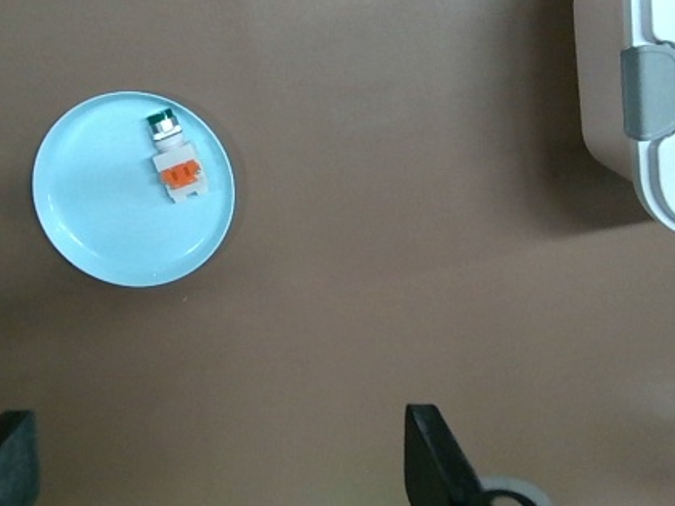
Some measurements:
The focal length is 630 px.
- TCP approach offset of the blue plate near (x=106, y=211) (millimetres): 422
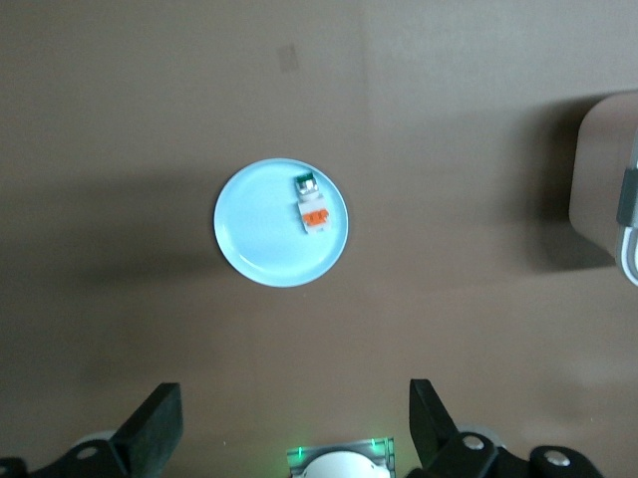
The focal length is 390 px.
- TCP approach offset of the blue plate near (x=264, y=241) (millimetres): 393
